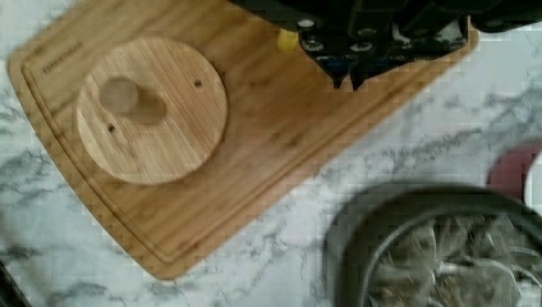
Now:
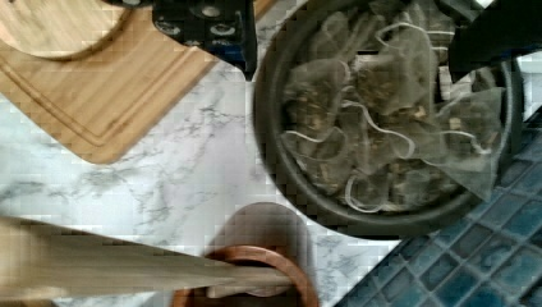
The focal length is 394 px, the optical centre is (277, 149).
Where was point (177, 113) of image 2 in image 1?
[240, 236]
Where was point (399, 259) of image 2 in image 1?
out of view
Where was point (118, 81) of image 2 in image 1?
[193, 206]
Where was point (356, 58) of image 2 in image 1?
[441, 264]
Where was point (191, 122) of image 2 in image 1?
[252, 246]
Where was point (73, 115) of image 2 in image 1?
[147, 232]
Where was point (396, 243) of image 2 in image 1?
out of view
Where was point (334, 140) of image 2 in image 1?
out of view
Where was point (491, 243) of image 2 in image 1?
out of view
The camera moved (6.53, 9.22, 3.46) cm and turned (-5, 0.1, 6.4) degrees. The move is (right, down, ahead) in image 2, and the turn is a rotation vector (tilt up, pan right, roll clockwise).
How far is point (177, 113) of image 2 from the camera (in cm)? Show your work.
Match in image 1: (240, 236)
Lens distortion: small
Corrected for the turn = (240, 236) rotated by (5, -0.1, -6.4) degrees = (248, 204)
Shift in y = 204 - 113 = 91 px
Pixels from centre = 204 - 149 = 55 px
Depth = (focal length * move down - pixels from centre * move ahead) / shift = (394 * 9.22 - 55 * 3.46) / 91 = (3632.68 - 190.3) / 91 = 3442.38 / 91 = 37.8 cm
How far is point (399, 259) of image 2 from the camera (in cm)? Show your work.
Match in image 1: out of view, so can't triangulate
Depth: about 36.8 cm
